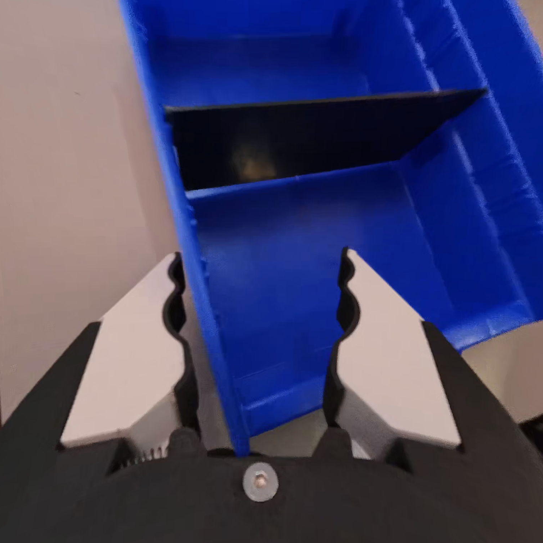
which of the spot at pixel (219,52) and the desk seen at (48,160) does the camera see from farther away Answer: spot at pixel (219,52)
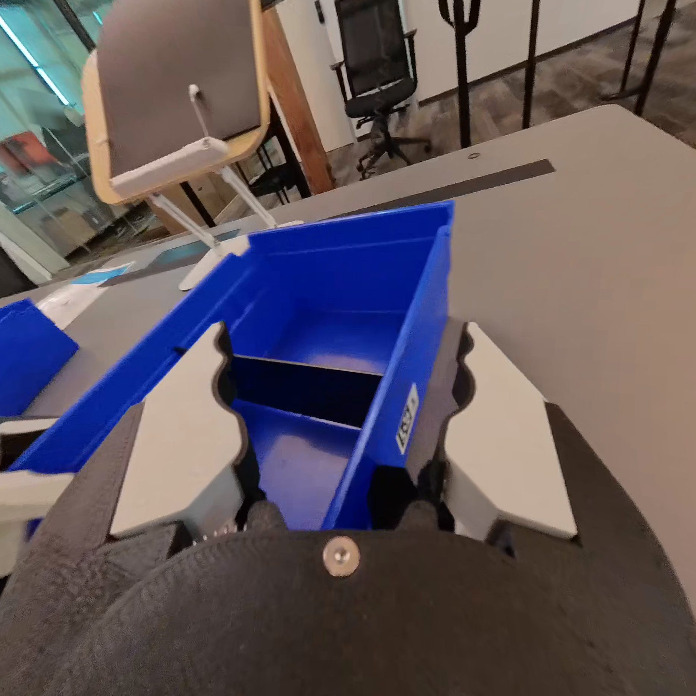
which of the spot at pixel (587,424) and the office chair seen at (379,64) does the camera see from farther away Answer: office chair seen at (379,64)
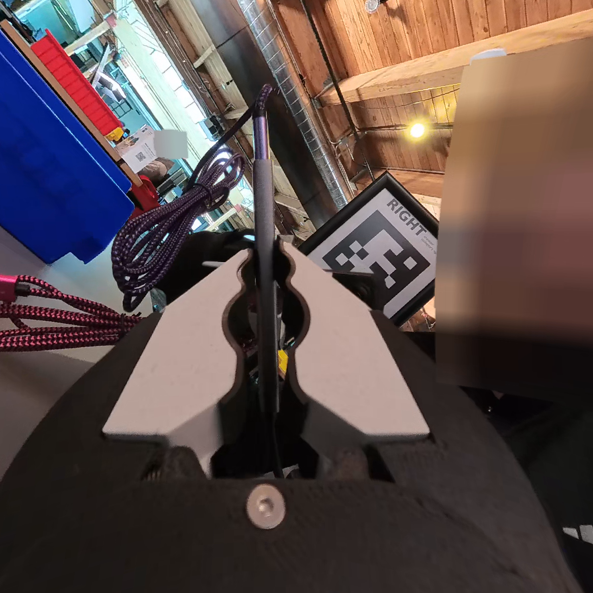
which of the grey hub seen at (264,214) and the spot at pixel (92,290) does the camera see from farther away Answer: spot at pixel (92,290)
